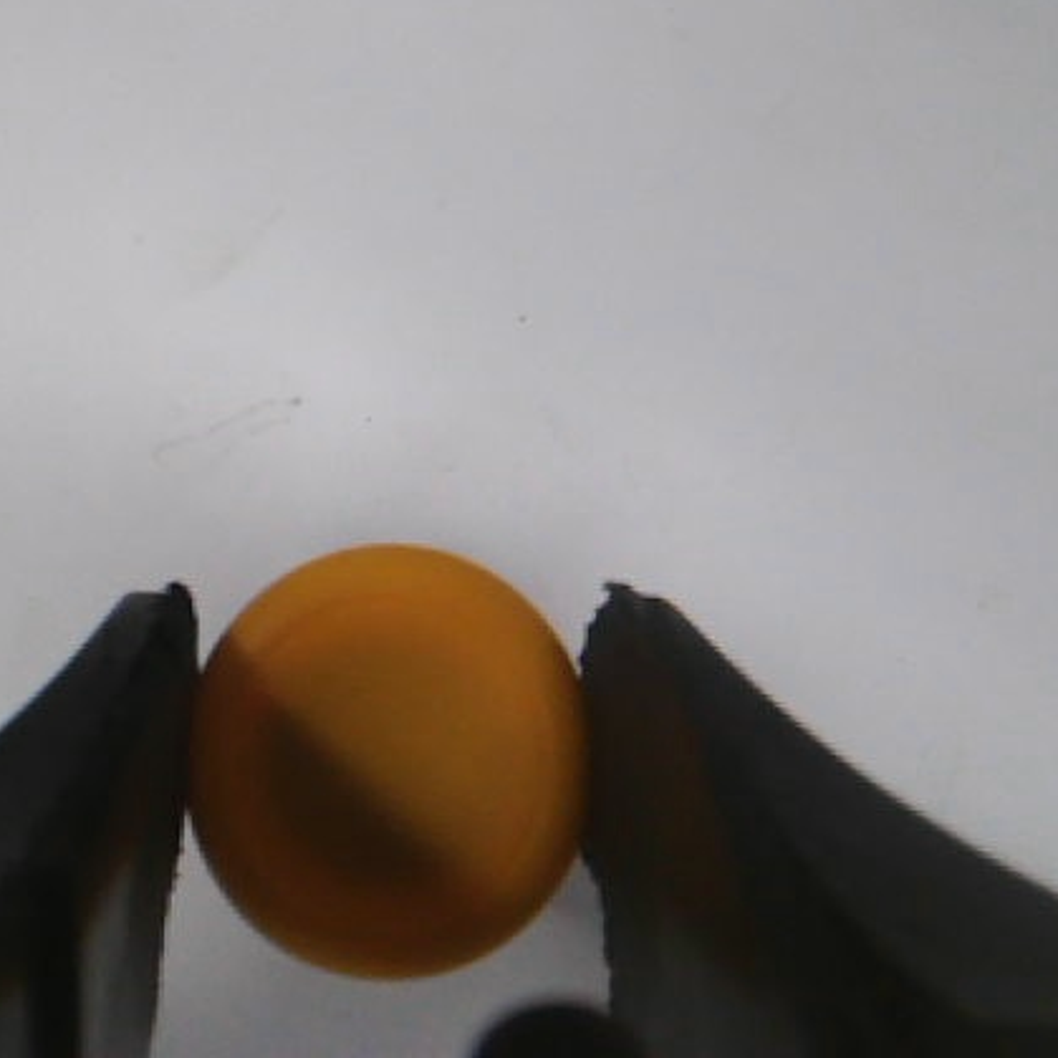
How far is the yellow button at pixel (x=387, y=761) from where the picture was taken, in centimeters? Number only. 11.7
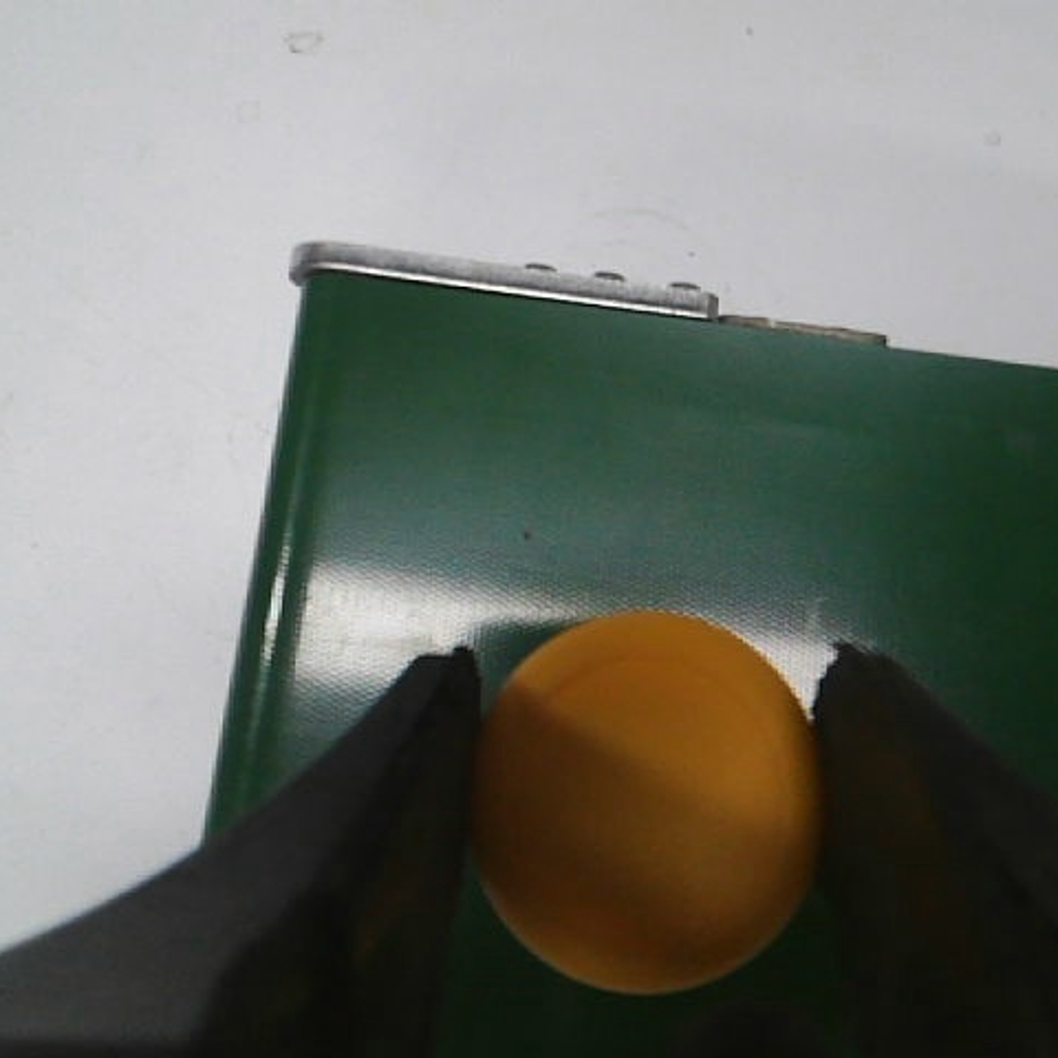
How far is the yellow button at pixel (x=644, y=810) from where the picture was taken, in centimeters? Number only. 11.8
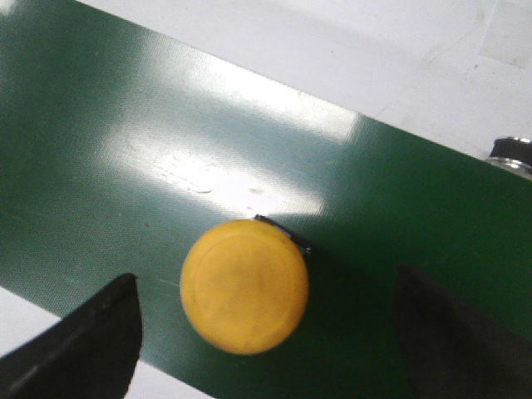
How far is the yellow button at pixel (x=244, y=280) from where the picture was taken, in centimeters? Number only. 12.1
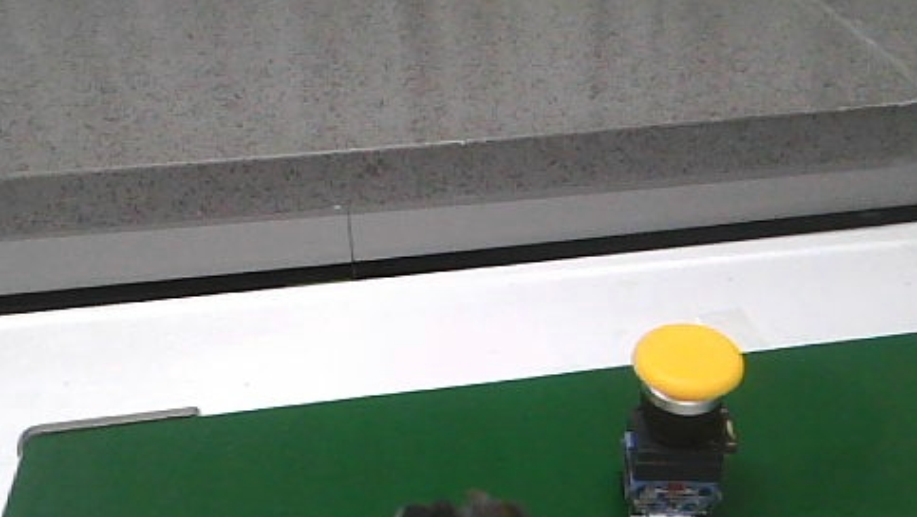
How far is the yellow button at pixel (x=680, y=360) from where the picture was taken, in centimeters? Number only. 33.2
